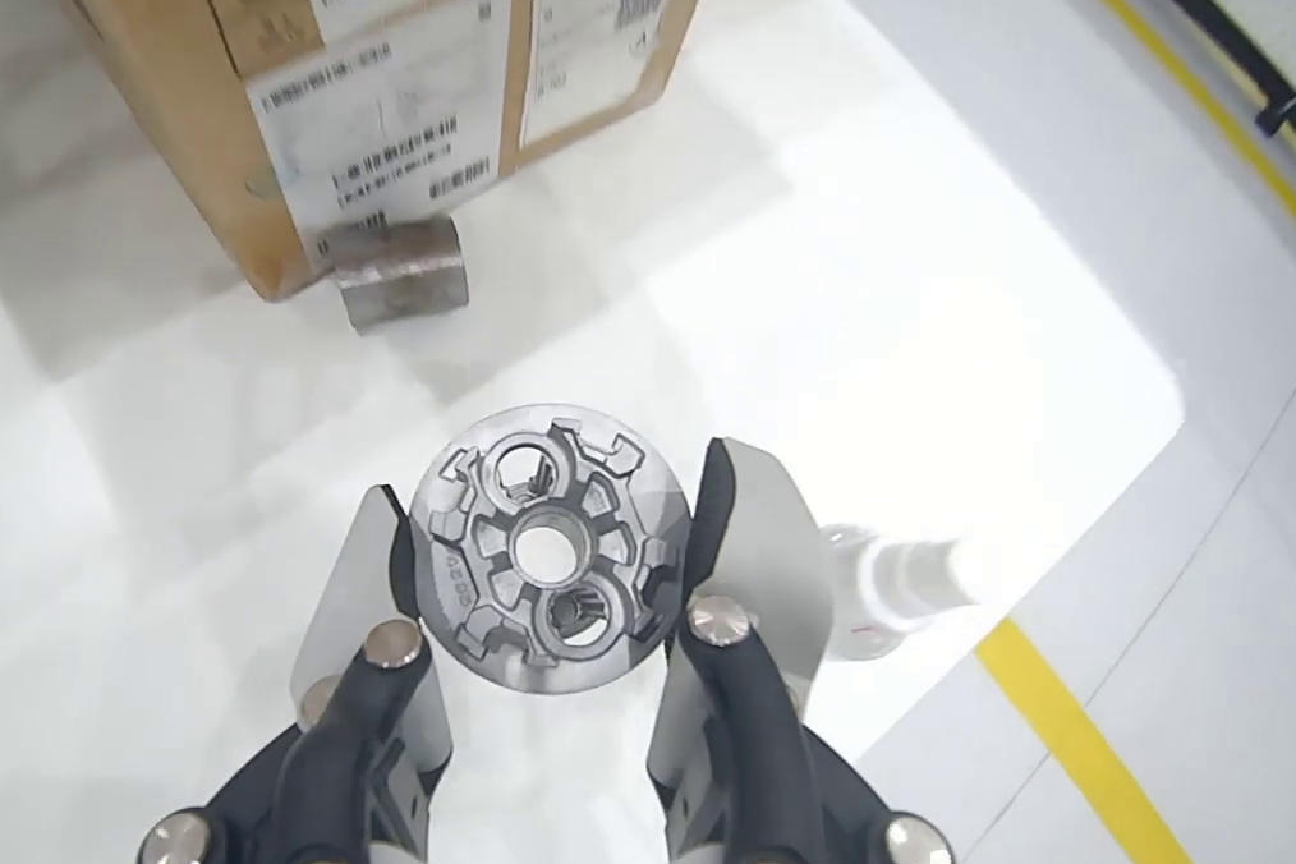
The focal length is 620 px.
Width-wise, the small grey metal block comes in at 0.051 m.
The camera sees the small grey metal block at a depth of 0.246 m.
